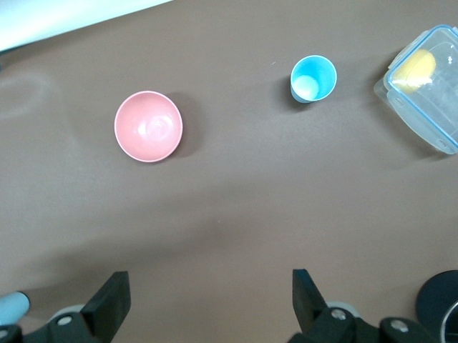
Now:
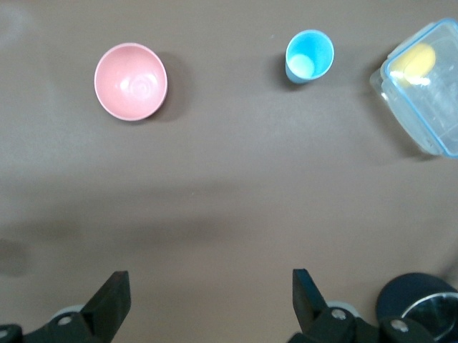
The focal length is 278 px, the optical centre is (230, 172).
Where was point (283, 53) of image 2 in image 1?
[286, 78]
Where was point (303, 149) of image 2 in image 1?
[319, 165]
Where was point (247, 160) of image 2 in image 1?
[267, 182]
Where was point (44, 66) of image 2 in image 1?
[66, 122]
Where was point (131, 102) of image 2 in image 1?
[150, 144]
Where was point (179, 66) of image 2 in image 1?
[190, 103]
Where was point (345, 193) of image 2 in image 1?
[366, 201]
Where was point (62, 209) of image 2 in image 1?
[98, 252]
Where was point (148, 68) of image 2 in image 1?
[162, 110]
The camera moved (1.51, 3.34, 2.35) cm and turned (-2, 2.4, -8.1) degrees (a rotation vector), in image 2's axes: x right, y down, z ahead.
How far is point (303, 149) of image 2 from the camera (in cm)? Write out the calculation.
Match in image 1: (319, 165)
Lens distortion: small
Corrected for the turn = (319, 165) rotated by (2, -2.4, 8.1) degrees = (307, 167)
Parallax in y = 167 - 149 = 18 px
Pixels from centre = 167 - 172 = -5 px
Depth = (focal length · move down - pixels from centre · move ahead) / parallax = (278 · 3.34 - (-5) · 2.35) / 18 = (928.52 - (-11.75)) / 18 = 940.27 / 18 = 52.2 cm
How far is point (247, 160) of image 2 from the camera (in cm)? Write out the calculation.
Match in image 1: (267, 182)
Lens distortion: small
Corrected for the turn = (267, 182) rotated by (2, -2.4, 8.1) degrees = (254, 177)
Parallax in y = 177 - 160 = 17 px
Pixels from centre = 177 - 172 = 5 px
Depth = (focal length · move down - pixels from centre · move ahead) / parallax = (278 · 3.34 - 5 · 2.35) / 17 = (928.52 - 11.75) / 17 = 916.77 / 17 = 53.9 cm
